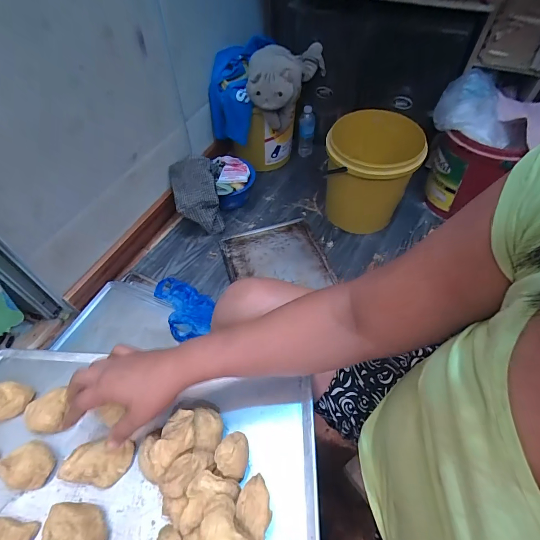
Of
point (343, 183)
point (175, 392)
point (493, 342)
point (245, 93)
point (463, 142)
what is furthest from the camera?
point (343, 183)

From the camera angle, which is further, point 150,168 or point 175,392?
point 150,168

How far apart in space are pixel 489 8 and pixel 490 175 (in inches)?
17.78

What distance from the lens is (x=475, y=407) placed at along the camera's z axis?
0.735 feet

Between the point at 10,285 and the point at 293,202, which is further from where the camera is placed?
the point at 293,202

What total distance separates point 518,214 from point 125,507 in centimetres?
45.7

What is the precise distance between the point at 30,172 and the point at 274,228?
0.78m

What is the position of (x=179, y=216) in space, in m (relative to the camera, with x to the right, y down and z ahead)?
(-0.311, -0.185, 1.115)

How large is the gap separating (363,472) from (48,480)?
0.36 metres

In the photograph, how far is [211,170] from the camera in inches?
44.41

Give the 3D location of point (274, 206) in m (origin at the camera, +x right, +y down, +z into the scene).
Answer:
(0.017, -0.235, 1.196)

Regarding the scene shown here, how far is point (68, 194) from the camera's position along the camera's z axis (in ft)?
3.51

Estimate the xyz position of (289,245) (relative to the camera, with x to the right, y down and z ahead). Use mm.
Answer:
(66, -84, 1111)

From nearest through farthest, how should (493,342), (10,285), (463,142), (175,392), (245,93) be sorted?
(493,342) → (175,392) → (10,285) → (463,142) → (245,93)

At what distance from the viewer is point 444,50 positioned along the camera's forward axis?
984 millimetres

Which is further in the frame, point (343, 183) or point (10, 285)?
point (343, 183)

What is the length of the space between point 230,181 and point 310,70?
455 millimetres

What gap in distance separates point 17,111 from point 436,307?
1.09m

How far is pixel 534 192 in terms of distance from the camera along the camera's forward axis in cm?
20.3

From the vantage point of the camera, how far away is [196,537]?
0.991 ft

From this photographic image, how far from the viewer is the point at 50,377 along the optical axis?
17.55 inches

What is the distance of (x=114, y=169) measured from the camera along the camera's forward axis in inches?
42.84

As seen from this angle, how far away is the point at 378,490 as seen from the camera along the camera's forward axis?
1.193 ft
